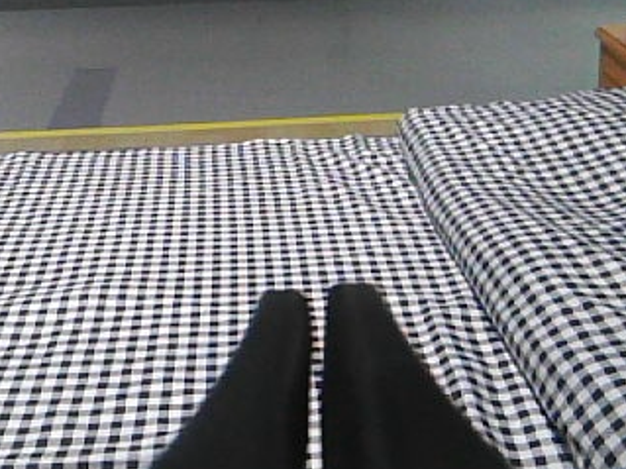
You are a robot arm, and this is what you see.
Of the surface at (468, 261) and the surface at (617, 291), the one nearer the lens is the surface at (617, 291).
The distance from the camera to the surface at (87, 97) is 3313 mm.
From the camera's viewpoint, the closer of the surface at (371, 395) and the surface at (130, 332) is the surface at (371, 395).
In the real scene, the surface at (220, 332) and the surface at (468, 261) are separated by 293 mm, point to point.
The difference in camera distance, the surface at (466, 140) minus the surface at (220, 332), is 366 mm.
The surface at (617, 291) and the surface at (87, 97) sit about 2653 mm from each other.
